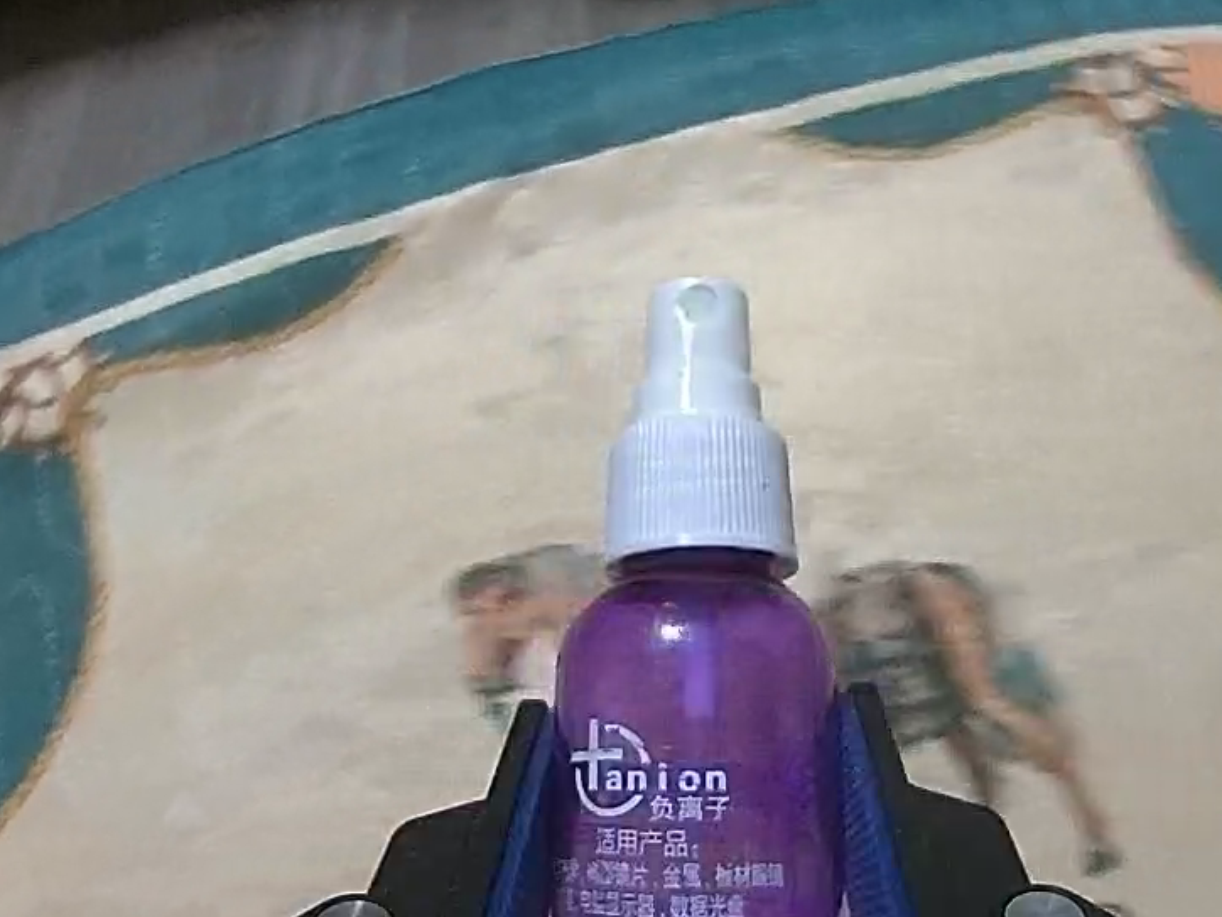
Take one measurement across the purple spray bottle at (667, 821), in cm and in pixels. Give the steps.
Actual span ≈ 2.7 cm
Edges: (566, 823), (831, 819)
Apparent span = sqrt((831 - 566)^2 + (823 - 819)^2) = 265 px
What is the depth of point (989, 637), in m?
0.21
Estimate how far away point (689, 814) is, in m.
0.10
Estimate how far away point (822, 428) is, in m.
0.24
